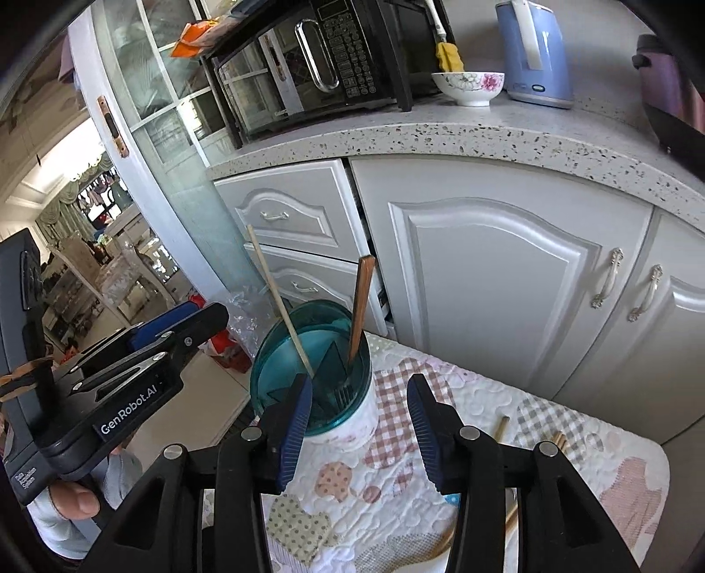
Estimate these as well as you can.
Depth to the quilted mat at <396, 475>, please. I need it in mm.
258 millimetres
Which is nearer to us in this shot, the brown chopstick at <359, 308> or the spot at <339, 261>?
the brown chopstick at <359, 308>
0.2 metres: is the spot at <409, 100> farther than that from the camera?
yes
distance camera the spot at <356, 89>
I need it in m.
0.34 metres
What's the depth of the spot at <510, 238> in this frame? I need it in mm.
316 millimetres
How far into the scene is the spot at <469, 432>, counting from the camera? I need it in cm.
8 centimetres
